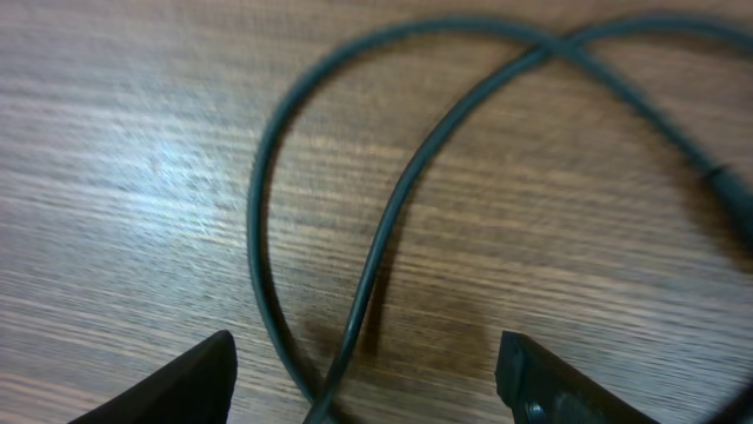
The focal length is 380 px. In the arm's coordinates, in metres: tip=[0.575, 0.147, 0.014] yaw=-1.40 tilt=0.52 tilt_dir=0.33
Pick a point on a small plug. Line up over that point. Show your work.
Small plug: pixel (731, 189)
Spot straight below the gripper: (377, 335)
Offset right in the image ≈ 0.095 m
Offset up in the image ≈ 0.043 m
Image right, in the arm's axes = (cos(yaw), sin(yaw)) = (cos(-1.40), sin(-1.40)) = (0.170, -0.985)
Image up, in the arm's axes = (-sin(yaw), cos(yaw)) = (0.985, 0.170)
Move = offset right · image right + offset up · image up = 0.095 · (0.170, -0.985) + 0.043 · (0.985, 0.170) = (0.059, -0.086) m
Goal = tip + move = (0.575, 0.147) + (0.059, -0.086) = (0.634, 0.061) m
Length of the move = √(0.059² + (-0.086)²) = 0.104 m
Already lined up (within 0.02 m)? 0.104 ≥ 0.02, so no
